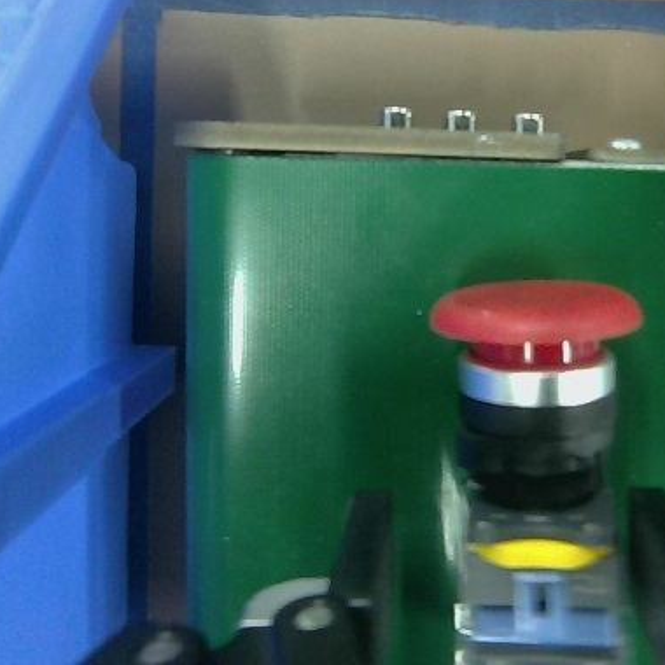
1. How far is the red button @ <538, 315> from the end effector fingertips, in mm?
That's about 47 mm.
